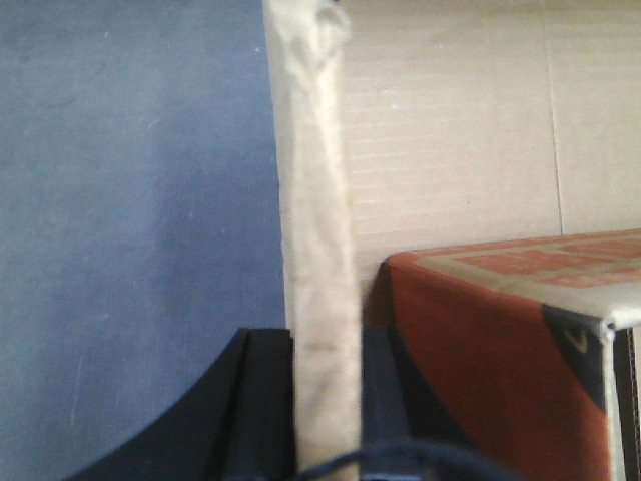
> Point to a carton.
(500, 342)
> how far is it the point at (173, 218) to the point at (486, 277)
41.1 centimetres
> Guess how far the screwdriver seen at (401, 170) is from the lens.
Can't see any screwdriver
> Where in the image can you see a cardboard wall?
(314, 199)
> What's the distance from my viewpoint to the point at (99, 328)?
47.2 centimetres
